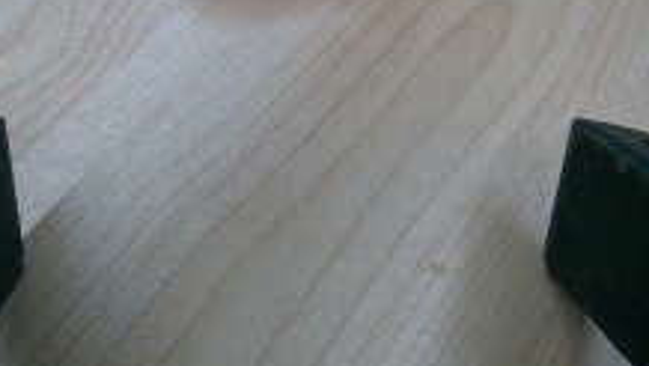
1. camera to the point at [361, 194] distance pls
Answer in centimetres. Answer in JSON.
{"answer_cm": 10.6}
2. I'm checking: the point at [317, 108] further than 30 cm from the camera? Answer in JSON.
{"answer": false}
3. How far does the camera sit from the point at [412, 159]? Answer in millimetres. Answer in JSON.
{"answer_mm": 109}
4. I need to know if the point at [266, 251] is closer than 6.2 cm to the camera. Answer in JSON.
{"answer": false}
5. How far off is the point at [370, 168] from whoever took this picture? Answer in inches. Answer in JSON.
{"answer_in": 4.2}
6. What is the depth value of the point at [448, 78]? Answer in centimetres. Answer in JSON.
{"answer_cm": 11.6}
